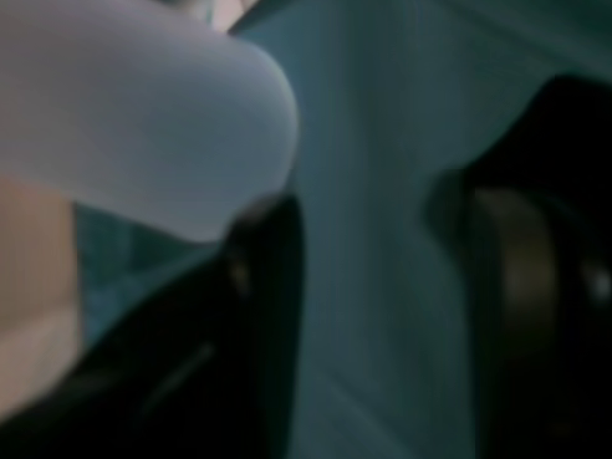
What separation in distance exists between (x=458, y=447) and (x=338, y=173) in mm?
110

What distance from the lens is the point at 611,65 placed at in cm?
21.2

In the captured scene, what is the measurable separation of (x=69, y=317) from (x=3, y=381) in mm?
52

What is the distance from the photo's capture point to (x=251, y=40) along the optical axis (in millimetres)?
289

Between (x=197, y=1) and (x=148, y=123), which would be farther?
(x=197, y=1)

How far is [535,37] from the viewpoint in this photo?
0.227 meters

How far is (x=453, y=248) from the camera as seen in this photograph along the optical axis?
9.10 inches

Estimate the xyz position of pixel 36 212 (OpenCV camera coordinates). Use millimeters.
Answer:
(-123, -6, 342)

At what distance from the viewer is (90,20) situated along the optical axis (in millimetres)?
201

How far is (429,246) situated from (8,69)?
134mm

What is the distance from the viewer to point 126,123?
21.6 cm

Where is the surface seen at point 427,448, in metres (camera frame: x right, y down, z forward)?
(0.042, 0.076, 0.226)

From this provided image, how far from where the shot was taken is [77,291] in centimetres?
32.2

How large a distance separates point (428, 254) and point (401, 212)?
0.062 feet

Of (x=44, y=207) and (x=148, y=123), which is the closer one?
(x=148, y=123)

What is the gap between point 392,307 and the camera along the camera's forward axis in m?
0.240

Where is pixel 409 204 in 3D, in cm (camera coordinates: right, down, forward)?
(3.8, -0.9, 24.2)

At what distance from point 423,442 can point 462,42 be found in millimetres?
141

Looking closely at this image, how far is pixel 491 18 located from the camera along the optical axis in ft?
0.774

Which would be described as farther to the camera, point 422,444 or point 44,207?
point 44,207

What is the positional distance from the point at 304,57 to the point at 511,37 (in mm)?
82
